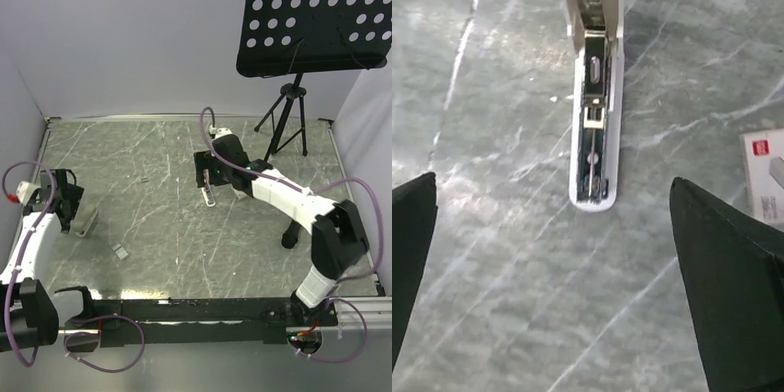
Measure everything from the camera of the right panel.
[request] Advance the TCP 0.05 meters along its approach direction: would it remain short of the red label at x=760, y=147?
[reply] yes
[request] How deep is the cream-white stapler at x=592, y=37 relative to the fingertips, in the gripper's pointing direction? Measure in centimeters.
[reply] Looking down the gripper's axis, the fingertips are behind the cream-white stapler at x=592, y=37 by 10.1 centimeters.
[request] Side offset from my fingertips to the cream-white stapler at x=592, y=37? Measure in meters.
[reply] The left-right offset of the cream-white stapler at x=592, y=37 with respect to the end effector is 0.018 meters to the right.
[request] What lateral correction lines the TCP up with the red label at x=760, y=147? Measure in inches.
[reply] Measured left/right from the fingertips, the red label at x=760, y=147 sits 4.5 inches to the right.
